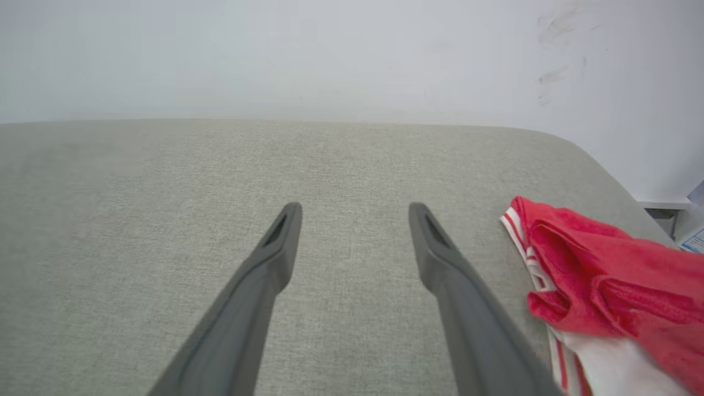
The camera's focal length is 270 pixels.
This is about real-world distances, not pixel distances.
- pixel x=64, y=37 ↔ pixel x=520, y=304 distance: 85.4 centimeters
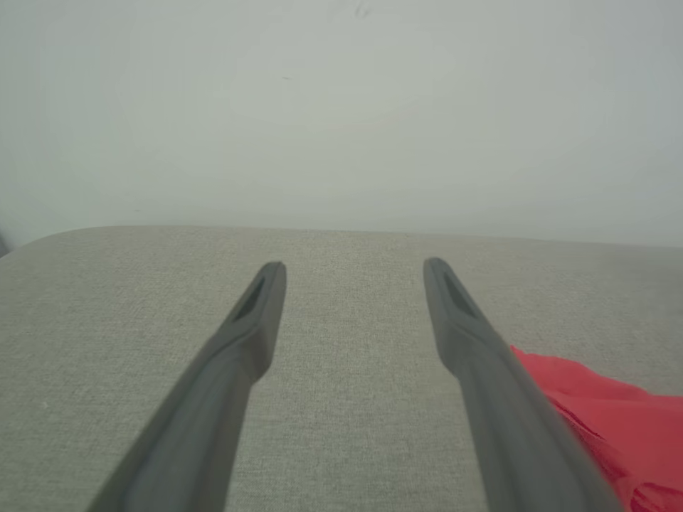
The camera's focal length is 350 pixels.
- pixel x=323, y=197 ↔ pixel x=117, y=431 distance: 45.9 centimeters
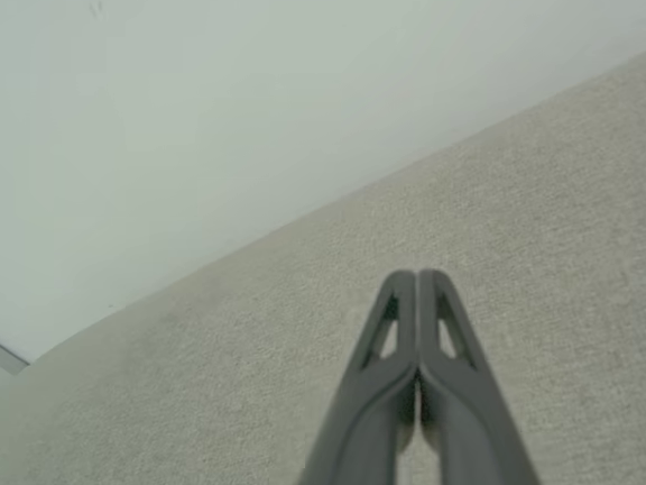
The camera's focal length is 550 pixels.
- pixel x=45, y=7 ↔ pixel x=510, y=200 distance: 59.4 centimeters
